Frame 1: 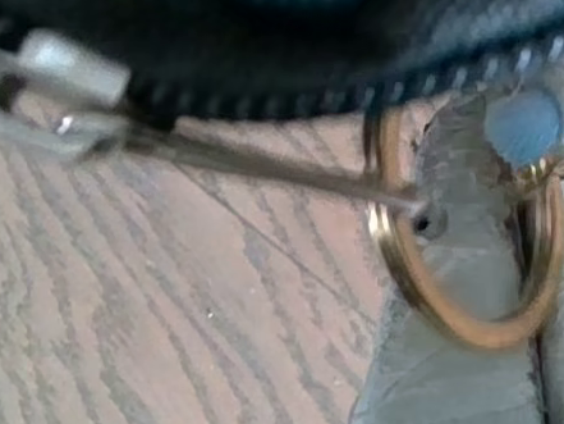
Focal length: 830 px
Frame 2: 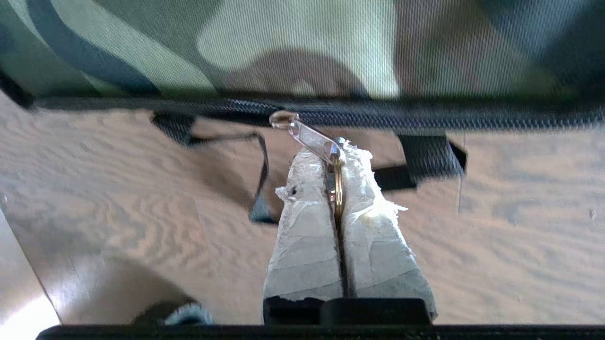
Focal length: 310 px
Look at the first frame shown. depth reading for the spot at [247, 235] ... 0.25 m
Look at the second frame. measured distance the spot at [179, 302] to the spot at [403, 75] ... 0.50 m
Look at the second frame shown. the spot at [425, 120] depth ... 0.12 m
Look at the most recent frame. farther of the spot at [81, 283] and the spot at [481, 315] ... the spot at [81, 283]
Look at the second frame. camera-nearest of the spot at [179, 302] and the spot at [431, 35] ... the spot at [431, 35]
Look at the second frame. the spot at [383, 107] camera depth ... 0.12 m
